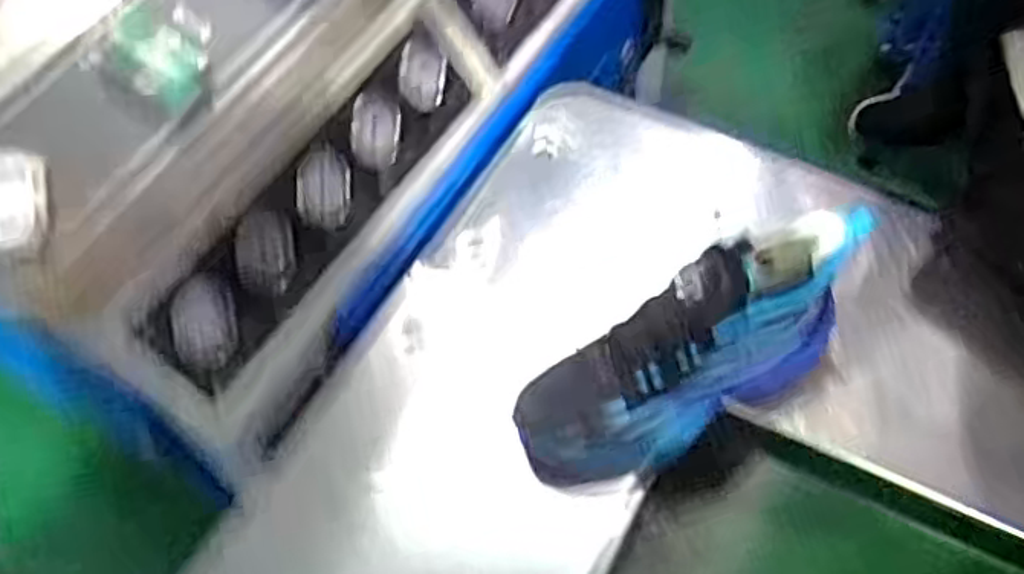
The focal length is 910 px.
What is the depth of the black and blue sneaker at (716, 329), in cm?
61.6
